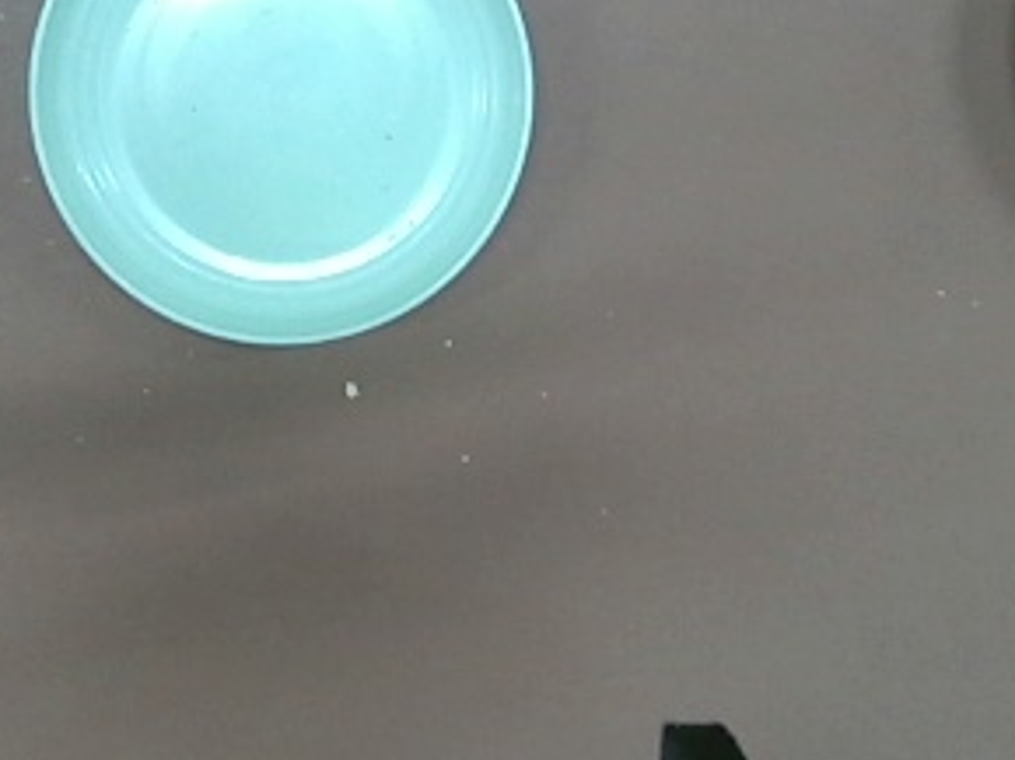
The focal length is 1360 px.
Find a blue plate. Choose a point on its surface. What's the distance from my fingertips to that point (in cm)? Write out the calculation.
Where the fingertips would meet: pixel (265, 752), depth ≈ 16.4 cm
Blue plate: pixel (281, 75), depth ≈ 55.3 cm
Ahead = object depth - fingertip depth = 55.3 - 16.4 = 38.9 cm
Right of the fingertips ≈ -1.8 cm
Down from the fingertips ≈ -12.9 cm
Total distance = √(ahead² + right² + down²) = √(38.9² + (-1.8)² + (-12.9)²) = 41.0 cm
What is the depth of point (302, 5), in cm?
54.9
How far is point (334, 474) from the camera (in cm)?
58.5
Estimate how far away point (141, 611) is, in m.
0.590
